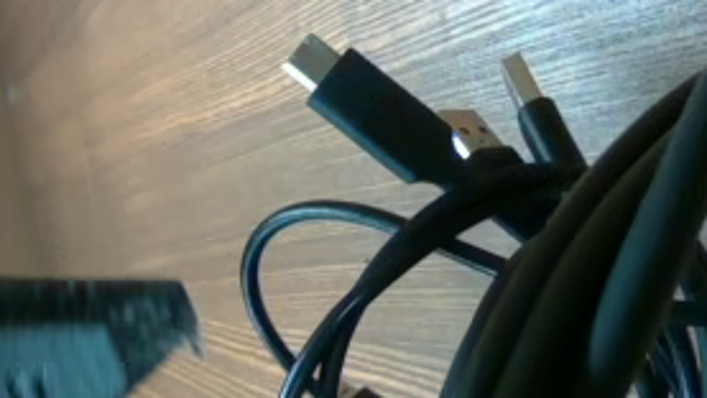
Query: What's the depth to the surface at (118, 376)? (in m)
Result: 0.186 m
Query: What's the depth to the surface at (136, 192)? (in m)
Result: 0.621 m
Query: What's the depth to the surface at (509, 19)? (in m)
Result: 0.272 m
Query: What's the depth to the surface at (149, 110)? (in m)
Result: 0.568 m
